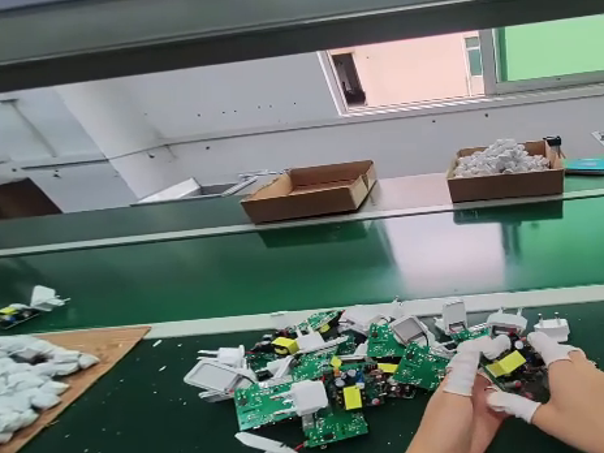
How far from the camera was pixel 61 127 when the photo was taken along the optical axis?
2470 mm

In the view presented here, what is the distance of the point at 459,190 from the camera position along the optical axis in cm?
85.5

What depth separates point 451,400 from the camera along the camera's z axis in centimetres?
23.5

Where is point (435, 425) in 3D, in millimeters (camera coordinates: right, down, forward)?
(78, 168, 230)

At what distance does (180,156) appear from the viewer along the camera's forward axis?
314.2 cm

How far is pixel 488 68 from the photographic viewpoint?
77.49 inches

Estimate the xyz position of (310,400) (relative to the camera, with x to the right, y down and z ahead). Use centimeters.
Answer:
(0.3, 18.8, 33.1)

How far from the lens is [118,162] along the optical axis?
8.911 feet

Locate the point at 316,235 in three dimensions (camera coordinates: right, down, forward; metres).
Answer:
(0.039, 0.029, 1.077)

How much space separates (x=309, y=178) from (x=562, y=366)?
1.147 meters

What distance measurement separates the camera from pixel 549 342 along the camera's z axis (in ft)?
0.837

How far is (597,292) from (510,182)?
1.458 ft

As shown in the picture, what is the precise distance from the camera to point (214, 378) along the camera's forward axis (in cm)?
40.1

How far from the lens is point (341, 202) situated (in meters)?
0.982
